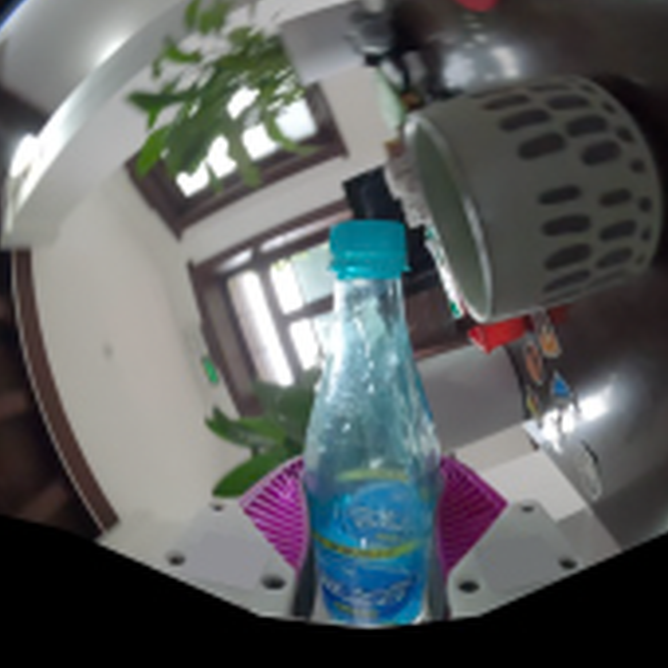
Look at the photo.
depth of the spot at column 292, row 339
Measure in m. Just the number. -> 4.0
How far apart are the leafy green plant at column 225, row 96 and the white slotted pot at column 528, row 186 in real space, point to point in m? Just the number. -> 0.6
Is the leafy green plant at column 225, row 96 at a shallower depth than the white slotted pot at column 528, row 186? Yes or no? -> No.
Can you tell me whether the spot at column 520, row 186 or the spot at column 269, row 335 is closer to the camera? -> spot at column 520, row 186
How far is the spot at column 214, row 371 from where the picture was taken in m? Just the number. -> 3.8
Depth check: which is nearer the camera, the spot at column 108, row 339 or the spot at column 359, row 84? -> spot at column 108, row 339
